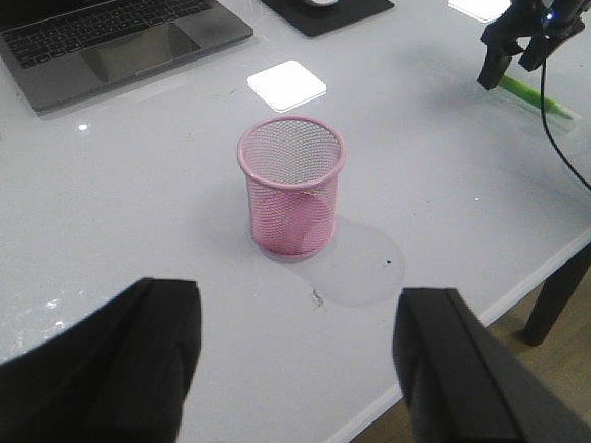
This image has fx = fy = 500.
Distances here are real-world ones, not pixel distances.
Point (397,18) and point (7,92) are 0.534 metres apart.
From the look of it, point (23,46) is 0.670 metres from the camera.
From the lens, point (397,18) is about 0.733 metres away.
